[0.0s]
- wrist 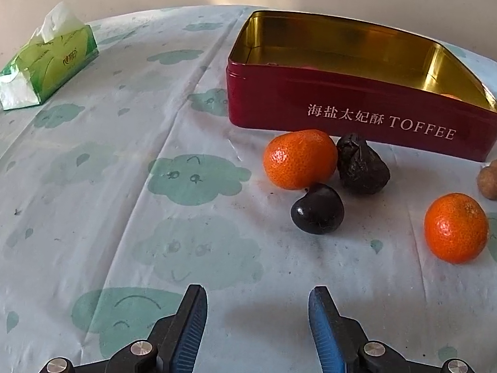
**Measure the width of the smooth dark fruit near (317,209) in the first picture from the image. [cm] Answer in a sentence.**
I'd say 2.4 cm.

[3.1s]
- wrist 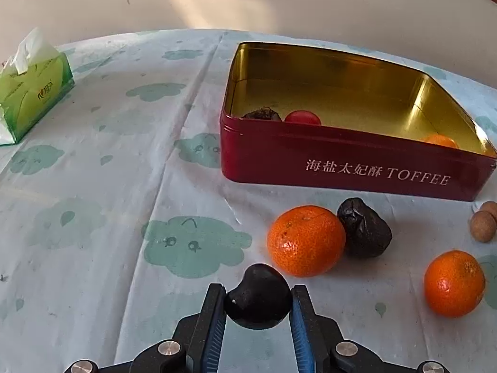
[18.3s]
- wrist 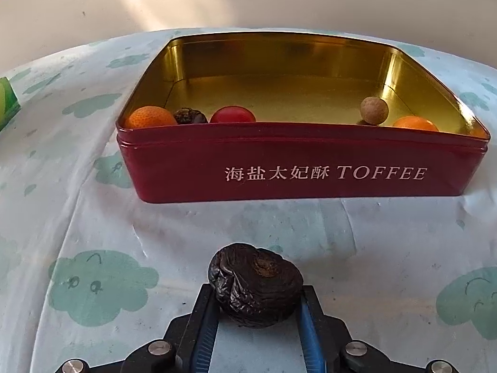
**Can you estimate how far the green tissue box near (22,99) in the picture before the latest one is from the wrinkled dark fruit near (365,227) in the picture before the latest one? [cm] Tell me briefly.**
roughly 34.8 cm

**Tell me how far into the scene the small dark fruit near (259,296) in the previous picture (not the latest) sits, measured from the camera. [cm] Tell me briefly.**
10.9 cm.

